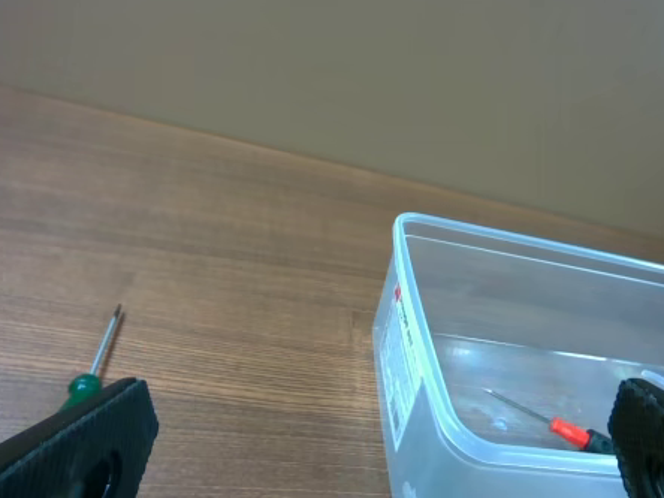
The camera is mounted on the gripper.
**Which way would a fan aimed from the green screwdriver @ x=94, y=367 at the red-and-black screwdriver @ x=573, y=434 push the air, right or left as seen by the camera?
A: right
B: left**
A

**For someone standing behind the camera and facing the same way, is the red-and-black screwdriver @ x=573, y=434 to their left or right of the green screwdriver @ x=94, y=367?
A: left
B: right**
B

